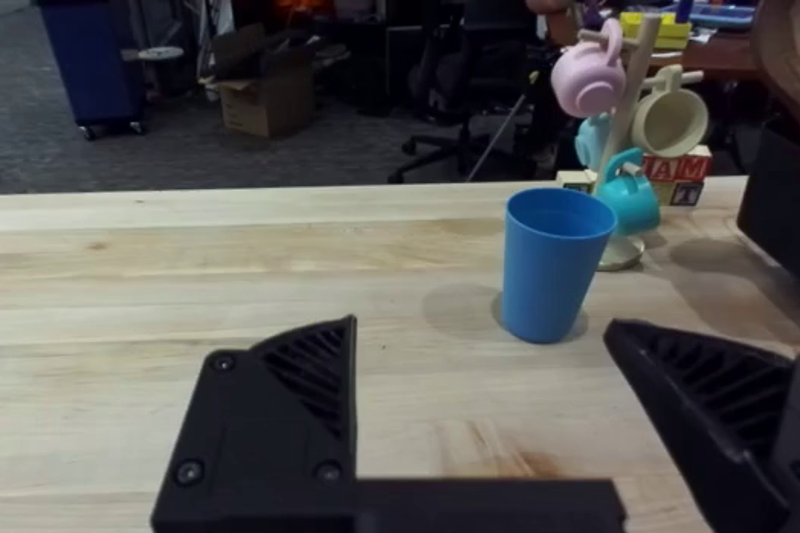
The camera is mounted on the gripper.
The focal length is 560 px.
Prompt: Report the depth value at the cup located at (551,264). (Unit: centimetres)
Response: 38.2 centimetres

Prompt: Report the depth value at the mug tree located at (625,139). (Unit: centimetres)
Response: 48.1 centimetres

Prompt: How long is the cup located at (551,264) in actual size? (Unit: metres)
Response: 0.117 metres

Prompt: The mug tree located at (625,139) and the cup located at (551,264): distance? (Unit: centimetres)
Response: 17.8 centimetres

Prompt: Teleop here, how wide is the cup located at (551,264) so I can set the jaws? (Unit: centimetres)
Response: 6.3 centimetres

